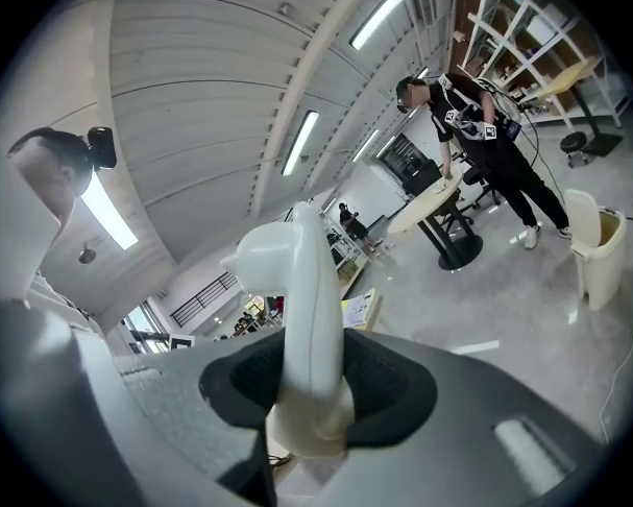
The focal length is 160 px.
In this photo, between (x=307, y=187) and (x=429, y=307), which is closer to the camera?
(x=429, y=307)

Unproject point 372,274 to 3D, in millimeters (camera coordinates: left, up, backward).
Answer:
(-1175, -447, -3169)

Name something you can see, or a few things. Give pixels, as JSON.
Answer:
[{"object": "soap dish", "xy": [303, 302]}]

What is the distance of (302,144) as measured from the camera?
6.982 feet

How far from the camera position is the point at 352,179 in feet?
16.723

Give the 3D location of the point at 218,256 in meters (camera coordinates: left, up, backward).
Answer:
(4.663, -0.122, -6.817)

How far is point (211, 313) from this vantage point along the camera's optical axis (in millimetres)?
6356

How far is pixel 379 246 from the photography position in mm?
4398

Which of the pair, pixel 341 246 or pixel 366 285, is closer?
pixel 366 285

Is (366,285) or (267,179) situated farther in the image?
(366,285)

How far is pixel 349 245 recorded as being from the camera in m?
3.858

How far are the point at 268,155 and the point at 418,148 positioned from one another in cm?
528.1

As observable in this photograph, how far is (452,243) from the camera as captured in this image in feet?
4.015

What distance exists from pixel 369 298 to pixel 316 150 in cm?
367.3

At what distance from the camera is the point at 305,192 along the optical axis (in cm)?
451.2

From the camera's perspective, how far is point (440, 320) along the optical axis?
41.01 inches

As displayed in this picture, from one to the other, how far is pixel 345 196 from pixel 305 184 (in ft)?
5.530

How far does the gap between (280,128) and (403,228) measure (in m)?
2.018
